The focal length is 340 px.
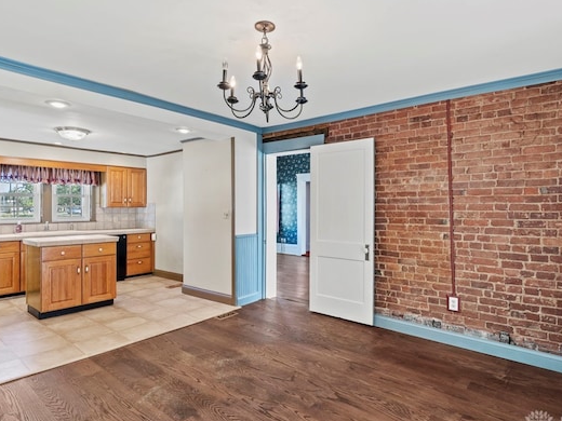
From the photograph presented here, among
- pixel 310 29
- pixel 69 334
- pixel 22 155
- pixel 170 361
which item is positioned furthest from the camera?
pixel 22 155

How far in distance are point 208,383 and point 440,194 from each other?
109 inches

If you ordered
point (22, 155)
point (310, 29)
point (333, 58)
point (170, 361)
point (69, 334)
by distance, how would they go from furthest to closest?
1. point (22, 155)
2. point (69, 334)
3. point (170, 361)
4. point (333, 58)
5. point (310, 29)

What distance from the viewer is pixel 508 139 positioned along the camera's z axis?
3.01 metres

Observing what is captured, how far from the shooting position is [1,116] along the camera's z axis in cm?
415

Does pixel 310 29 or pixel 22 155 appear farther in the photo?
pixel 22 155

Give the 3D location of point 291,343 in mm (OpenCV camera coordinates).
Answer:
(110, 1348, 3423)

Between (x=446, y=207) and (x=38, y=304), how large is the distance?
4.86 metres

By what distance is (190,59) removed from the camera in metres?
2.68

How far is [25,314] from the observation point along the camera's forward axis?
449 centimetres

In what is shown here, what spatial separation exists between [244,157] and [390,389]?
136 inches

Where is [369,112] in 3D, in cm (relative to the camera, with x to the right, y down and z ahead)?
(104, -115, 392)

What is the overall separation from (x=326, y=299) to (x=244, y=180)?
6.60 feet

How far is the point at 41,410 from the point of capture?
240cm

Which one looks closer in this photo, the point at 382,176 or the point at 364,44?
the point at 364,44

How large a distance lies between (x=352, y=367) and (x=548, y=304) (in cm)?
177

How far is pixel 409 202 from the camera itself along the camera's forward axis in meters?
3.62

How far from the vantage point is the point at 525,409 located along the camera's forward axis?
2237mm

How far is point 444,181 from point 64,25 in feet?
11.1

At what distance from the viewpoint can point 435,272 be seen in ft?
11.3

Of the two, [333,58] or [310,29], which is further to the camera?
[333,58]

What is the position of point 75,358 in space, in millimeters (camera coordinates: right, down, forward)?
(-1855, 1344, 3163)

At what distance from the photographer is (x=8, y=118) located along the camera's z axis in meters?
4.25
